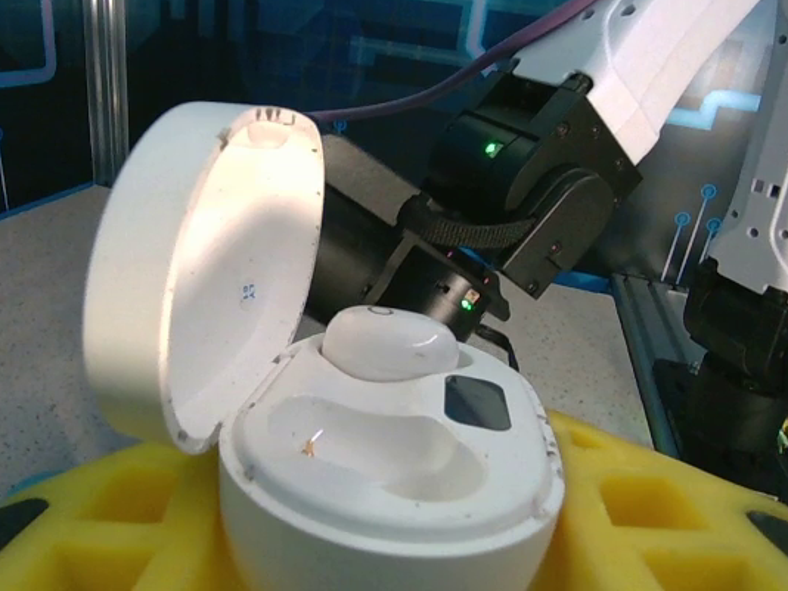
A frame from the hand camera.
- What's the z-distance of the white earbud from the camera?
a. 5.3 cm
b. 15.5 cm
c. 10.9 cm
d. 7.6 cm
- d
- Compute the depth of the open white charging case in camera coordinates.
a. 5.9 cm
b. 11.0 cm
- a
- Find the real distance, not the image one, between the white earbud @ (385, 342) and the open white charging case @ (385, 473).
a. 3.7 cm
b. 2.0 cm
- b
- Could you tell me how long the white earbud is in the real world?
- 1.9 cm
